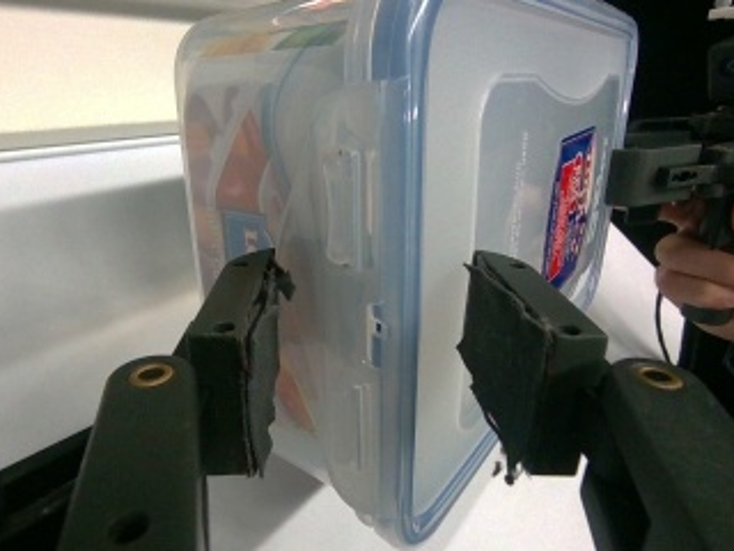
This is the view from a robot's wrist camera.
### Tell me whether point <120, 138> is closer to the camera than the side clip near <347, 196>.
No.

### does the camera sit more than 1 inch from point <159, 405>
Yes.

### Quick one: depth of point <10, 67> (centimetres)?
From the lens, point <10, 67> is about 19.1 centimetres away.

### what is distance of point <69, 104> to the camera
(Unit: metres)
Point <69, 104> is at a depth of 0.198 metres.

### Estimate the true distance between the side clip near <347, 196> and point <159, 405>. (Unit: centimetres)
The segment joining the side clip near <347, 196> and point <159, 405> has a length of 5.1 centimetres.

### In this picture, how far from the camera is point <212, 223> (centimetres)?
Relative to the camera, point <212, 223> sits at a depth of 14.3 centimetres.

